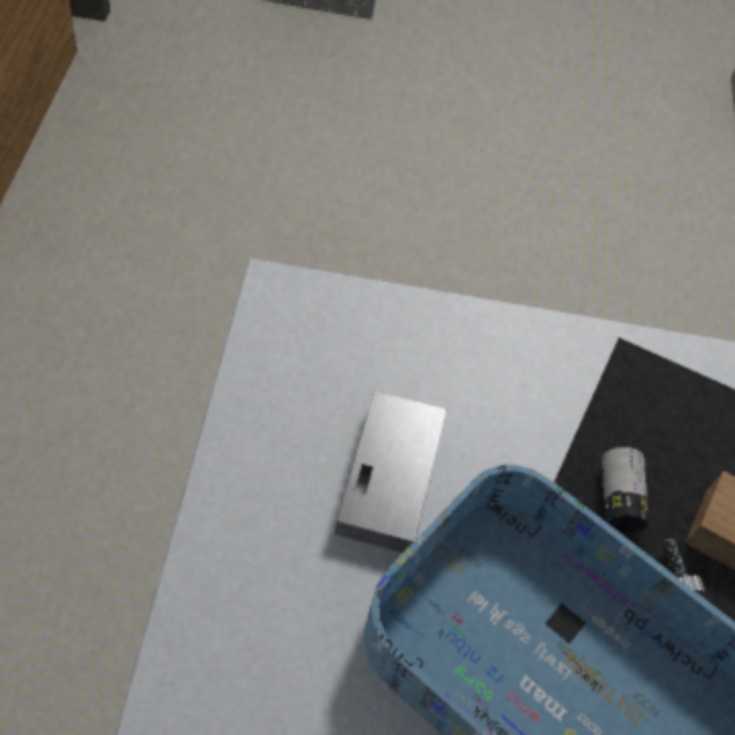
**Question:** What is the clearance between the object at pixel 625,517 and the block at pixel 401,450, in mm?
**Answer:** 135

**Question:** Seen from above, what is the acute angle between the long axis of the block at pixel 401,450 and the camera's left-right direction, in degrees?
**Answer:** 76

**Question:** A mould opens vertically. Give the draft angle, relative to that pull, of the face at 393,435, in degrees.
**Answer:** 90

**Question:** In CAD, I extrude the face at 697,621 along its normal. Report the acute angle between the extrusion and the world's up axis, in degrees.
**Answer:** 90

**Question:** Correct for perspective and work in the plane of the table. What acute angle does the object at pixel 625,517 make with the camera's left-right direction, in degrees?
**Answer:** 85

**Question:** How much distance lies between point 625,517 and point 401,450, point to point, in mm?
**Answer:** 183

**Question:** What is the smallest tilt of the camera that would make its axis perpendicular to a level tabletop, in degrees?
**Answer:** 35

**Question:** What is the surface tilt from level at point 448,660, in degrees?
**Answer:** 0

